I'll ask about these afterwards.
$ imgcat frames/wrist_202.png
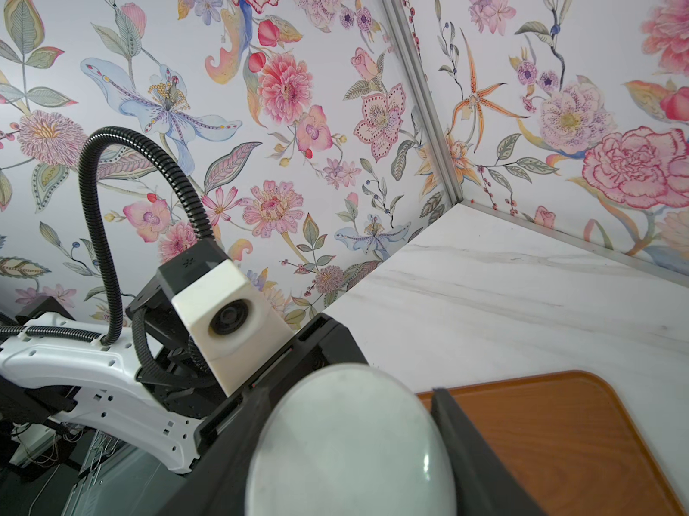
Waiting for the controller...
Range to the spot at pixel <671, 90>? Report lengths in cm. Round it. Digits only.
33

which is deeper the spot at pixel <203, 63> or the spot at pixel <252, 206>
spot at pixel <252, 206>

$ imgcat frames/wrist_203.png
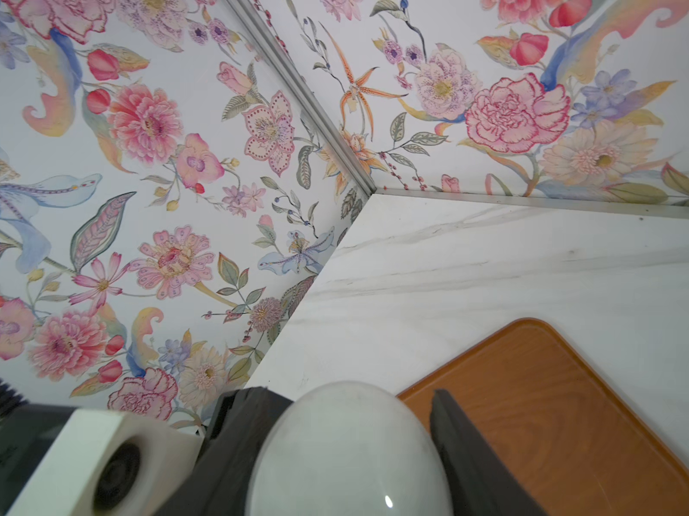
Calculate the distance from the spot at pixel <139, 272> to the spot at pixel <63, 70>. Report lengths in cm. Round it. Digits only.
34

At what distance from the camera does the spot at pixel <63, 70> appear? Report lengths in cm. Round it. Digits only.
48

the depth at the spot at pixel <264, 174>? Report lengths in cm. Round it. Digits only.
71

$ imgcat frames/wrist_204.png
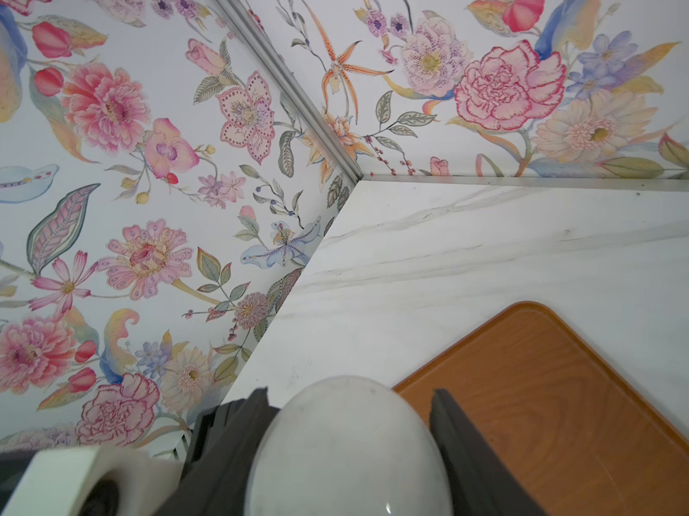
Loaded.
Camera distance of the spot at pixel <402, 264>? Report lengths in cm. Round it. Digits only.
57

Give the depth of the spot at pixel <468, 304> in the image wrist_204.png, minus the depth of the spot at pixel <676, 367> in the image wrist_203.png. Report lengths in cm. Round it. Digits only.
14

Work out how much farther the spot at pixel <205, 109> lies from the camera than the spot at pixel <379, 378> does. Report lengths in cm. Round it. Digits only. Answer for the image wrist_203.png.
10

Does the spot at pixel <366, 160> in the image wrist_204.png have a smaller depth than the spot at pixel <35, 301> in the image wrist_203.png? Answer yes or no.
no

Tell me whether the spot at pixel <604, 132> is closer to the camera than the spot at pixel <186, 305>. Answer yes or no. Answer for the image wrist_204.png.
yes

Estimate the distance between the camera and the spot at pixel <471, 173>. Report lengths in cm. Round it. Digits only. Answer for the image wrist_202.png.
77

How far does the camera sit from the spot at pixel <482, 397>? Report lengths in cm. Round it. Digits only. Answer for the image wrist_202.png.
46

